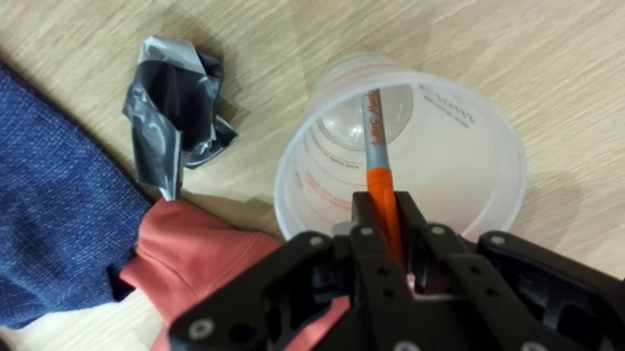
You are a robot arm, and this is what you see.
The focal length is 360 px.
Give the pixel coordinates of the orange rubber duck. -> No orange rubber duck in view, so I can't say.
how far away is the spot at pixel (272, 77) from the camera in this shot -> 22.0 centimeters.
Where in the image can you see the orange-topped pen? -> (380, 180)
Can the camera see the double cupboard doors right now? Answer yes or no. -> No.
